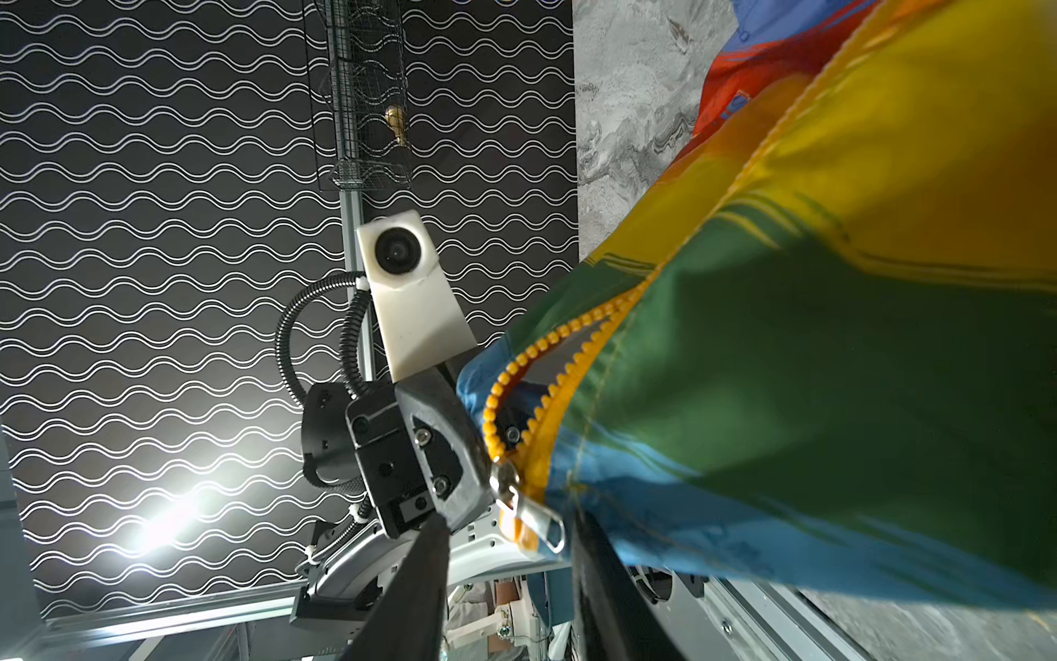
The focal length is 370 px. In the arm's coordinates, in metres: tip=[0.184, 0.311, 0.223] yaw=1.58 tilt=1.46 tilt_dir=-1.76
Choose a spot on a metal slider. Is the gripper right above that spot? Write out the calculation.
Metal slider: pixel (530, 513)
Spot straight below the gripper: right of the image
Gap right in the image ≈ -0.002 m
Gap up in the image ≈ 0.002 m
Image right, in the arm's axes = (cos(yaw), sin(yaw)) = (cos(1.58), sin(1.58)) = (-0.009, 1.000)
Image up, in the arm's axes = (-sin(yaw), cos(yaw)) = (-1.000, -0.009)
Move = gap right × image right + gap up × image up = -0.002 × (-0.009, 1.000) + 0.002 × (-1.000, -0.009) = (-0.002, -0.002) m
Target = tip + move = (0.184, 0.311) + (-0.002, -0.002) = (0.182, 0.309) m
Distance to move = √((-0.002)² + (-0.002)²) = 0.003 m
Lined up (within 0.02 m)? 0.003 < 0.02, so yes
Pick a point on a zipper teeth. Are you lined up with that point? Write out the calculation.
Zipper teeth: pixel (493, 402)
Spot straight below the gripper: right of the image
Gap right in the image ≈ -0.023 m
Gap up in the image ≈ 0.022 m
Image right, in the arm's axes = (cos(yaw), sin(yaw)) = (cos(1.58), sin(1.58)) = (-0.009, 1.000)
Image up, in the arm's axes = (-sin(yaw), cos(yaw)) = (-1.000, -0.009)
Move = gap right × image right + gap up × image up = -0.023 × (-0.009, 1.000) + 0.022 × (-1.000, -0.009) = (-0.022, -0.023) m
Target = tip + move = (0.184, 0.311) + (-0.022, -0.023) = (0.162, 0.288) m
Distance to move = √((-0.022)² + (-0.023)²) = 0.032 m
Lined up (within 0.02 m)? 0.032 ≥ 0.02, so no
